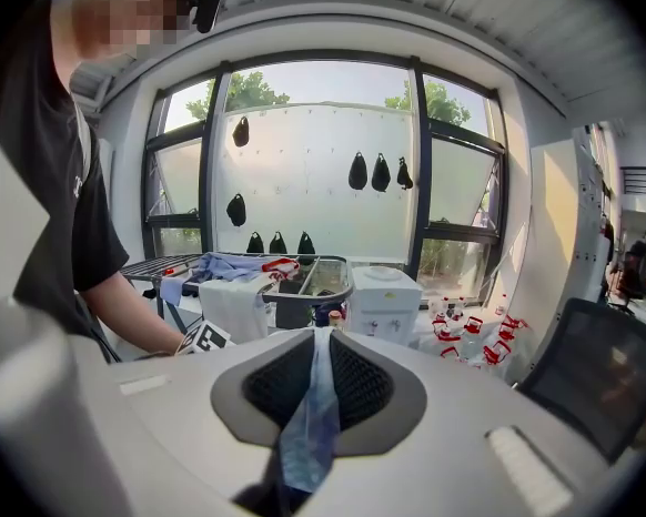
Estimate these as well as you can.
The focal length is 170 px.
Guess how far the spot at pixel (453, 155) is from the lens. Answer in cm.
102.0 centimetres
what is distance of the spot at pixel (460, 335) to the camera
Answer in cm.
78.5 centimetres
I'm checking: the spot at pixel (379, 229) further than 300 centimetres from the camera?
nope
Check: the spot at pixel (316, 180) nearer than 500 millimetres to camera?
nope
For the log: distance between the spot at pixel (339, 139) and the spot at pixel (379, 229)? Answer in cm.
73.9 centimetres
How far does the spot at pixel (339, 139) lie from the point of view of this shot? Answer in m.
1.069 metres
